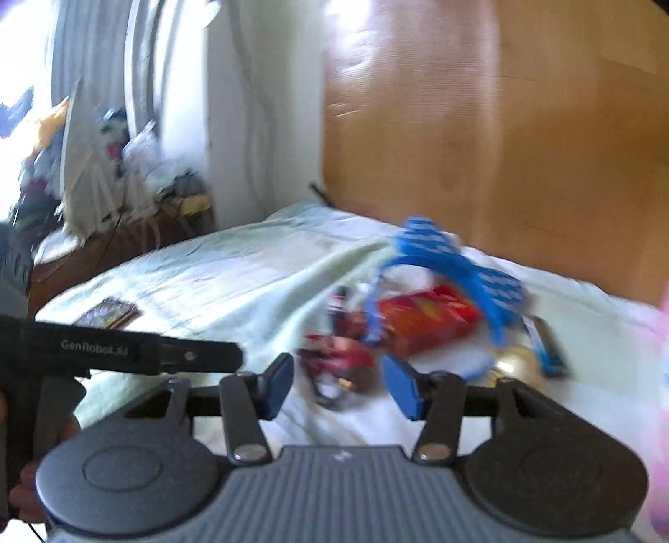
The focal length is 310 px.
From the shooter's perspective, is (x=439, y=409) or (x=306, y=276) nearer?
(x=439, y=409)

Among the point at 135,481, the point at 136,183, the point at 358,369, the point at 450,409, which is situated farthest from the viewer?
the point at 136,183

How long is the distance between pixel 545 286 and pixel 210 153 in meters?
0.70

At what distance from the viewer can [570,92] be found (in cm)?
24.6

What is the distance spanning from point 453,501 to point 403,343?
0.612ft

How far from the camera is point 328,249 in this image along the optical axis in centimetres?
45.9

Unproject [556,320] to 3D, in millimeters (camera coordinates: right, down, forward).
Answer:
(220, 33, 262)

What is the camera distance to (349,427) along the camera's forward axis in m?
0.18

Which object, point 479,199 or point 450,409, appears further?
point 479,199

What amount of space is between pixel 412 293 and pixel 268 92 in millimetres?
633

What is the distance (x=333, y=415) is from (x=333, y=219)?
0.45 metres

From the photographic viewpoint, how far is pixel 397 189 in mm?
496

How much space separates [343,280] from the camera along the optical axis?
341 mm

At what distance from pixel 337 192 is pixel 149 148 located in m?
0.54

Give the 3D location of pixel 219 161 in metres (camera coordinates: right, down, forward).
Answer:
(-0.285, -0.299, 0.648)

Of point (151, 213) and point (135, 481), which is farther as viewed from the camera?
point (151, 213)

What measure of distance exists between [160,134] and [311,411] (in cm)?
102.2

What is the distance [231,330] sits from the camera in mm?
262

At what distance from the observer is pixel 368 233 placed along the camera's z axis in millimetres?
517

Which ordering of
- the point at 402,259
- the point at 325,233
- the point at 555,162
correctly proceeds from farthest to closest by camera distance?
the point at 325,233 > the point at 555,162 > the point at 402,259

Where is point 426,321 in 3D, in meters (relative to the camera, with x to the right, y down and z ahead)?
(0.068, 0.026, 0.241)

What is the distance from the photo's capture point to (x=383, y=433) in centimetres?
17.1

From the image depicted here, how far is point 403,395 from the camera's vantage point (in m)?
0.10
